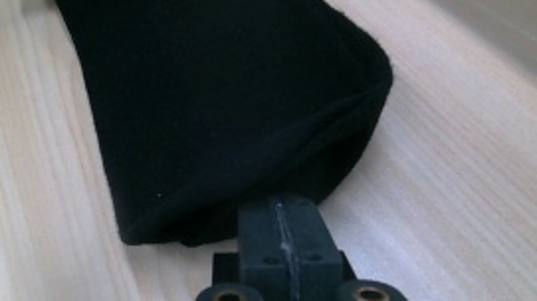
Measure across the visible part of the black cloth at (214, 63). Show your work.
Actual size: about 8.4 cm
Opposite edges: (93, 114), (338, 12)
Size in the image = sqrt((338 - 93)^2 + (114 - 12)^2) = 265 px
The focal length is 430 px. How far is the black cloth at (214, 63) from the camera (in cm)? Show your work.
Depth = focal length * actual size / size in the image = 430 * 8.4 / 265 = 13.6 cm
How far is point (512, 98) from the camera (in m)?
0.126
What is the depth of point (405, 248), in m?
0.110
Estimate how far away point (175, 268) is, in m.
0.117
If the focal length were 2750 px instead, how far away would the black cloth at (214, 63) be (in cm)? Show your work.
Depth = focal length * actual size / size in the image = 2750 * 8.4 / 265 = 87.2 cm
